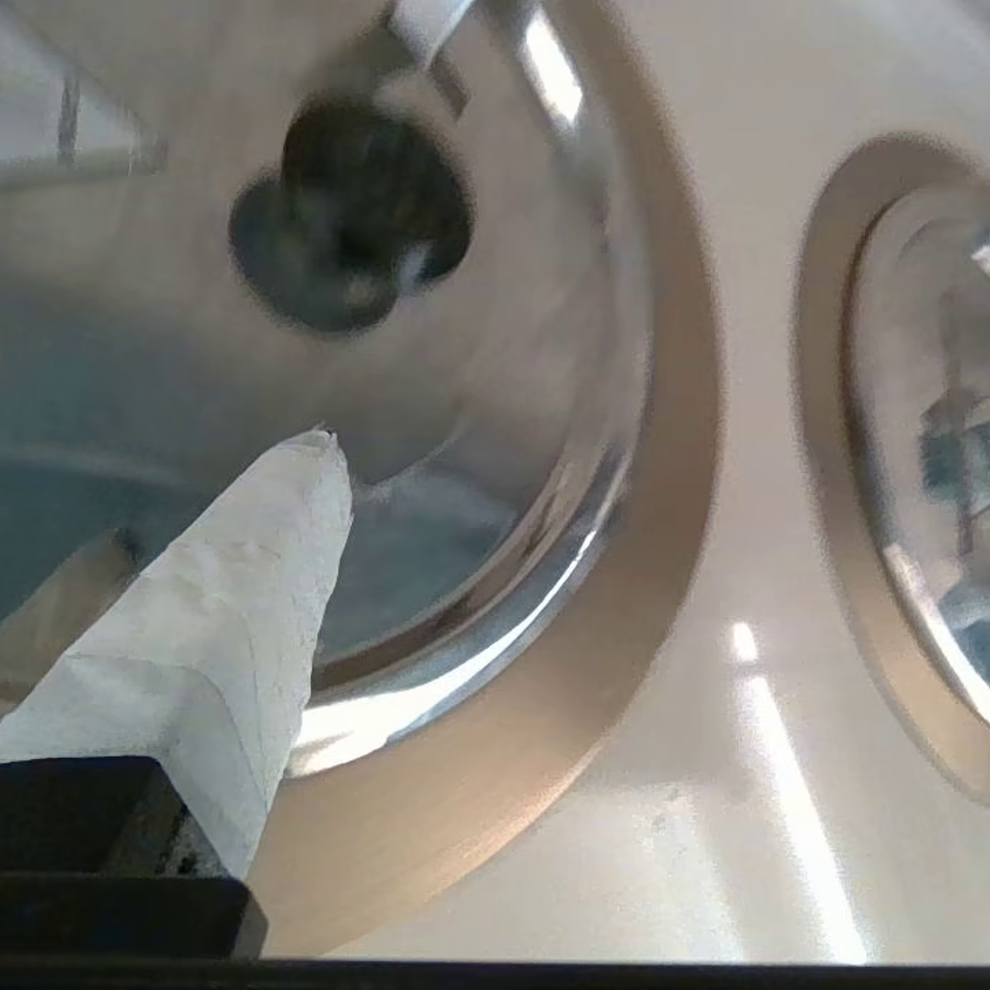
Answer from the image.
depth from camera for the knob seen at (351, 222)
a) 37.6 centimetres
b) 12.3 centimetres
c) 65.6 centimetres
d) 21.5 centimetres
d
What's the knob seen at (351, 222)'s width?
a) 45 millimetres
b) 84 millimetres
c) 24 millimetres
a
